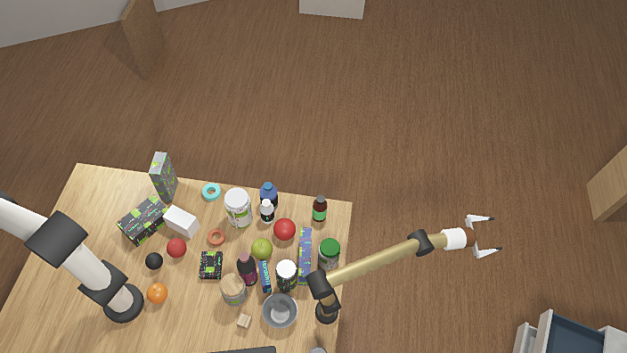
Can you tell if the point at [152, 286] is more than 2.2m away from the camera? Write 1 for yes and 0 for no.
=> 0
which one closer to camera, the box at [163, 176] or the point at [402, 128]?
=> the box at [163, 176]
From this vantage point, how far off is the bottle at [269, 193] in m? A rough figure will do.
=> approx. 1.5m
